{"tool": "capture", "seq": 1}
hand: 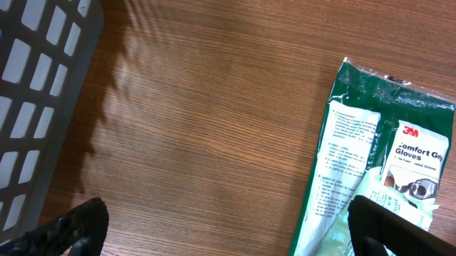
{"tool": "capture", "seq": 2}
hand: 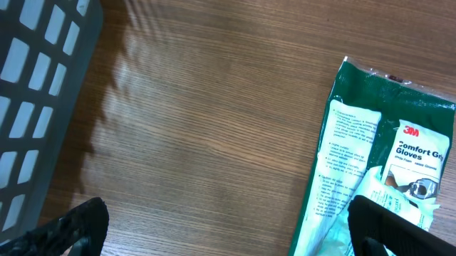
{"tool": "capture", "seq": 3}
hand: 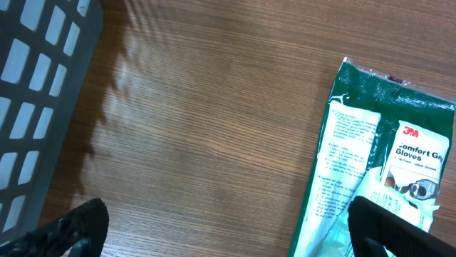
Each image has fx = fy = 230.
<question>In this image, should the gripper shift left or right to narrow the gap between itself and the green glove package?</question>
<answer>right</answer>
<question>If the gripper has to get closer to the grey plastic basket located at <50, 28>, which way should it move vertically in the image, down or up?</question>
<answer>up</answer>
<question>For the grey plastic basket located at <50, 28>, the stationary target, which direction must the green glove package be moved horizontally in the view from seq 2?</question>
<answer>left</answer>
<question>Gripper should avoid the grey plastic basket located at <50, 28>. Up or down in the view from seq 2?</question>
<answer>down</answer>
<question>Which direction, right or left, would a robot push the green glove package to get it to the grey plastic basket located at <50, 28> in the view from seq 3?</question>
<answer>left</answer>
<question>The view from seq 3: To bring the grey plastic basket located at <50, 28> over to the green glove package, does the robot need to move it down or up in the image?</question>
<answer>down</answer>
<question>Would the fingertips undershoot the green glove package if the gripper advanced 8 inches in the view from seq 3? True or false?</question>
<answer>false</answer>
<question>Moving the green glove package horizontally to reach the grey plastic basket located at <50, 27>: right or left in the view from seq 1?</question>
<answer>left</answer>
